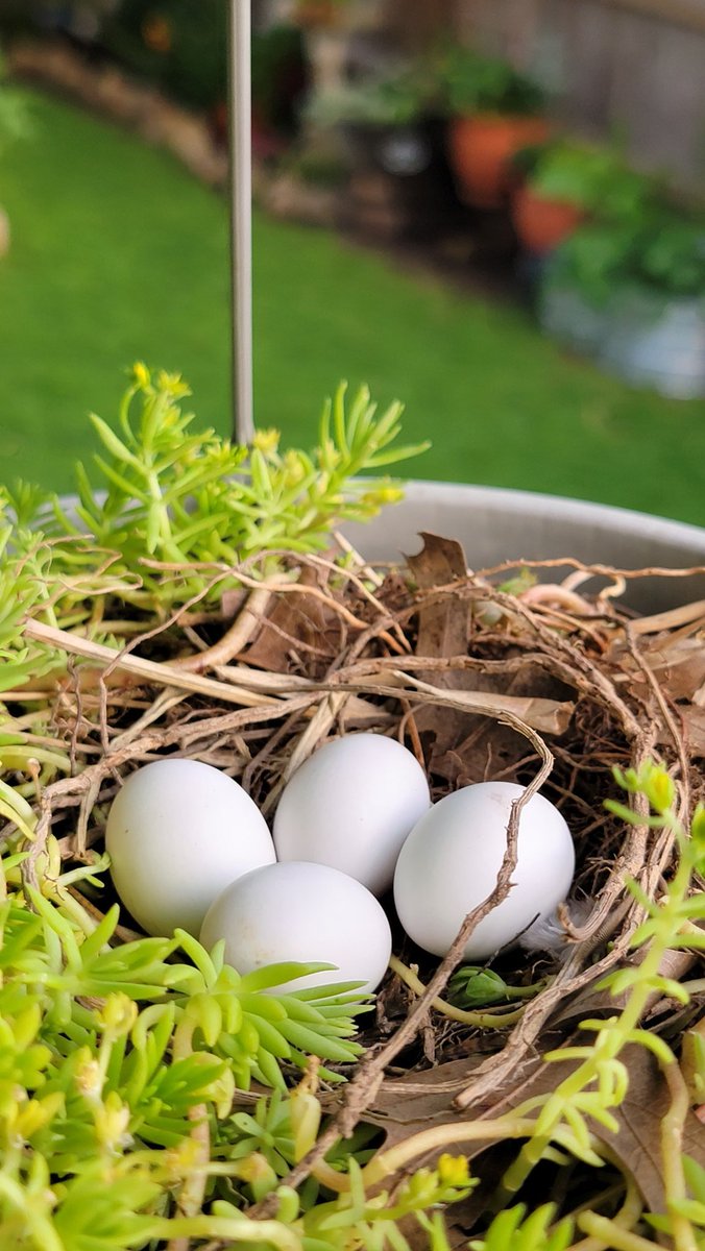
(1) Any idea how far the brown dried leaf near 451,608 is from the spot at 475,906 in centimeters? Reply in plain English.
Solution: I get 5.5 cm.
(2) Find the distance between the brown dried leaf near 451,608 and the camera. Report lengths in centimeters. Reply in plain English.
Solution: 34.0 cm or so.
(3) does the white egg near 300,924 exceed 68 cm in distance from the camera
Solution: No.
(4) What depth does the camera see the spot at 305,537 at in centimeters? Reply in plain English.
Solution: Close to 34.2 cm.
(5) Tell me the distance from the viewpoint to the spot at 475,906. Report lengths in centimeters. Reply in plain English.
Solution: Approximately 31.4 cm.
(6) How far does the camera sit from the spot at 132,812 in centimeters? Reply in plain English.
Solution: It's about 31.9 cm away.
(7) please estimate depth for the spot at 134,816
Report lengths in centimeters. Reply in plain English.
Solution: 31.9 cm.
(8) Work out how far the spot at 134,816 is from the white egg near 300,924. Report lengths in centimeters. Reply in plain English.
Solution: Looks like 3.4 cm.
